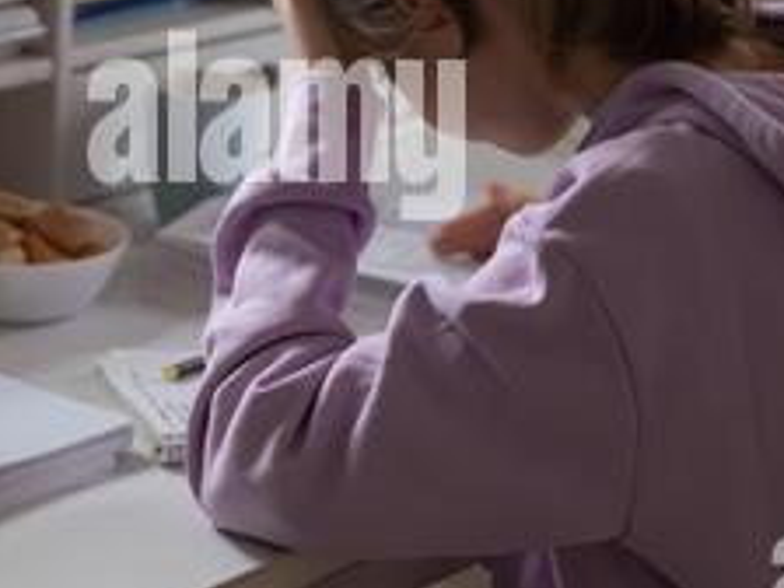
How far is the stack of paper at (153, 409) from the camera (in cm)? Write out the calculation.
Edge pixels: (169, 345), (168, 465)
Actual size: about 7.9 cm
Apparent size = sqrt((169 - 168)^2 + (465 - 345)^2) = 120 px
Focal length: about 2600 px
Depth = focal length * actual size / apparent size = 2600 * 7.9 / 120 = 171.2 cm
